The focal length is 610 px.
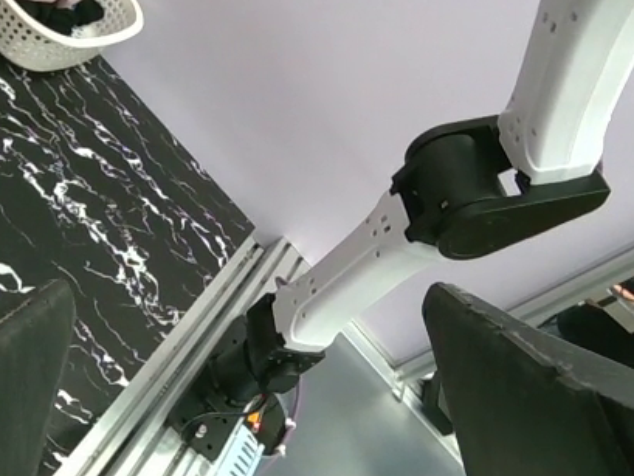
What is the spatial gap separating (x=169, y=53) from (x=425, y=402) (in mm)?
684

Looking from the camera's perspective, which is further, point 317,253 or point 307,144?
point 317,253

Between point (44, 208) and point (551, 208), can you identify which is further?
point (44, 208)

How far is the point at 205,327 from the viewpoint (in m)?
0.74

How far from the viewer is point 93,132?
77.0 cm

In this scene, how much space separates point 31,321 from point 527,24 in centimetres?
75.4

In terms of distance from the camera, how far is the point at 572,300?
2.853 ft

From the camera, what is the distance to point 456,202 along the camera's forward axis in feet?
1.47

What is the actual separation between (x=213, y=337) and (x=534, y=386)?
0.67 metres

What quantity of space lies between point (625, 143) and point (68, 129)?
2.290 feet

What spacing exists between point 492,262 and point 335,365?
27.0 cm

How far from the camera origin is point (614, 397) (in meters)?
0.08

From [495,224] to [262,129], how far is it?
1.656ft

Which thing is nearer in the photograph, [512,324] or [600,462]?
[600,462]

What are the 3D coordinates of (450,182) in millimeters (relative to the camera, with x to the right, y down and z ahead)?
(98, -42, 458)

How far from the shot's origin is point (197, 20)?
844 mm

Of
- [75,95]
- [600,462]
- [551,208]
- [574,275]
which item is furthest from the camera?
[574,275]

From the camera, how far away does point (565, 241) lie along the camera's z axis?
0.85 metres

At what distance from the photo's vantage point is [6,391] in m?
0.10

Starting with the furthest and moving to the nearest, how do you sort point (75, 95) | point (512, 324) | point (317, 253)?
point (317, 253) > point (75, 95) > point (512, 324)

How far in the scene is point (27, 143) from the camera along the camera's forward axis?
2.215ft

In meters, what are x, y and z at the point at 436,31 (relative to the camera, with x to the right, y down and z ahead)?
(0.151, -0.263, 0.774)

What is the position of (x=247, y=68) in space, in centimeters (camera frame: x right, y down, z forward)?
(-10.1, -24.3, 85.6)
